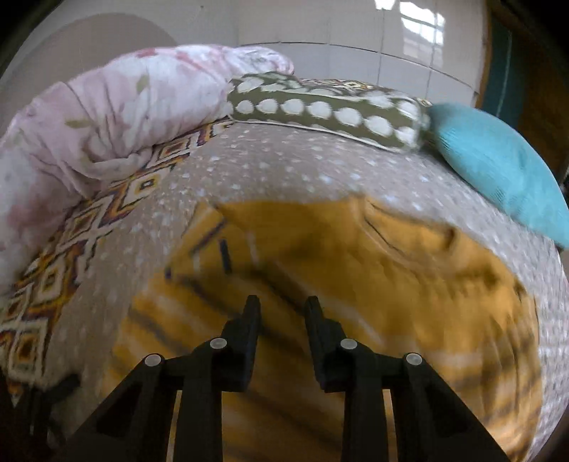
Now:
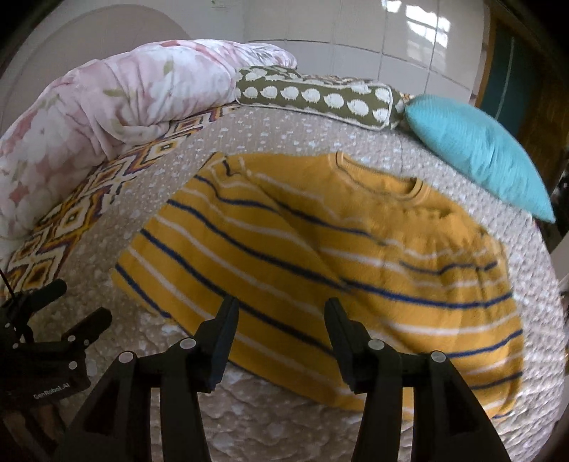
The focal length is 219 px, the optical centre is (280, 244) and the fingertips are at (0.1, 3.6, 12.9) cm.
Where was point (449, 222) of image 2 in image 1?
[496, 296]
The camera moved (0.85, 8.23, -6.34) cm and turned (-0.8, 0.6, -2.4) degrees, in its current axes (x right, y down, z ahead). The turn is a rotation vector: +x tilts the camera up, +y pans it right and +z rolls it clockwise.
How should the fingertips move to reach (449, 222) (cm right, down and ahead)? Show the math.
Match in image 1: (496, 296)
Lens distortion: too large to triangulate
Depth by eye: about 20.0 cm
Right of the camera: about 19.8 cm
Down from the camera: about -2.5 cm
From the fingertips = (right, down, depth) - fingertips = (19.8, -2.5, 20.0) - (0.1, 3.6, 12.9) = (19.7, -6.1, 7.1) cm
Would the fingertips close on that exact spot? no
